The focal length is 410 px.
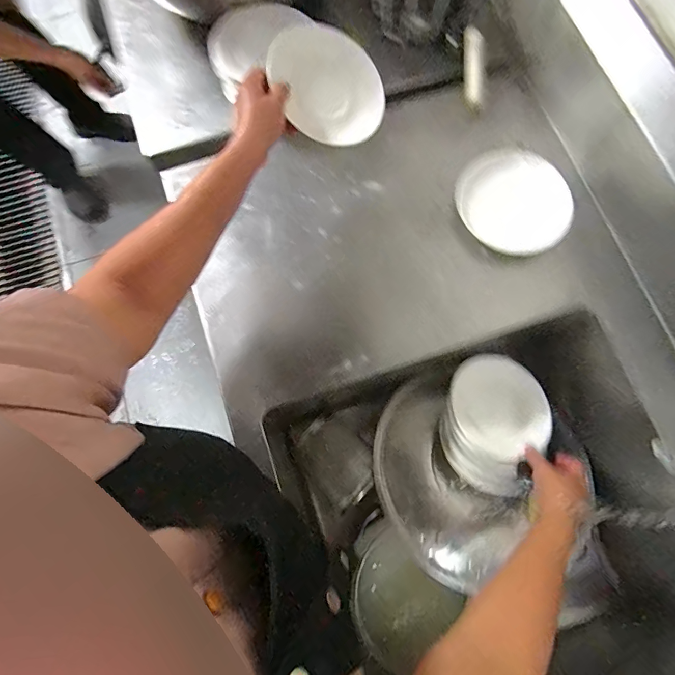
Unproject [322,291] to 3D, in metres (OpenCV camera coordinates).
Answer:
(-0.021, -0.063, 0.564)

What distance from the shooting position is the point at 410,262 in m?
0.579

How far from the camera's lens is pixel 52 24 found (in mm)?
1777

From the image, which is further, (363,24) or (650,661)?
(363,24)

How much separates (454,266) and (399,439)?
275 mm

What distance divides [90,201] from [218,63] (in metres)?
1.398

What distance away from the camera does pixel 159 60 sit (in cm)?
70.2

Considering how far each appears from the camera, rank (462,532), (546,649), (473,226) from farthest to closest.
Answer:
(462,532), (473,226), (546,649)

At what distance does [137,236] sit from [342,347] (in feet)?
0.919

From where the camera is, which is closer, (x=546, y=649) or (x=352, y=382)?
(x=546, y=649)

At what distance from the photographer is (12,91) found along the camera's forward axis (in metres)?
1.453

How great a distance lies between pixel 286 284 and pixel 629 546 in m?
0.659

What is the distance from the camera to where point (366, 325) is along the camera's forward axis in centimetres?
56.4

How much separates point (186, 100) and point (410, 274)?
18.44 inches

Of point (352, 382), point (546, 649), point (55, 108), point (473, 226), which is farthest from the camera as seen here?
point (55, 108)

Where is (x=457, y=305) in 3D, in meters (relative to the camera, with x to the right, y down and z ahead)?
(0.167, -0.045, 0.570)

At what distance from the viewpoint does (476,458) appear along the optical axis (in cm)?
56.4

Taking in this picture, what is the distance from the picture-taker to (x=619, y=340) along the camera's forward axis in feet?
1.837

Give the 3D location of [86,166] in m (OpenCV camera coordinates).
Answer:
(-1.008, -0.687, 1.645)

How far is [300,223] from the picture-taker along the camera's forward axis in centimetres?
55.9

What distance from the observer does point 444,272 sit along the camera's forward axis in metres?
0.575

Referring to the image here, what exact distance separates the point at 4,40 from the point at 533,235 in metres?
1.287
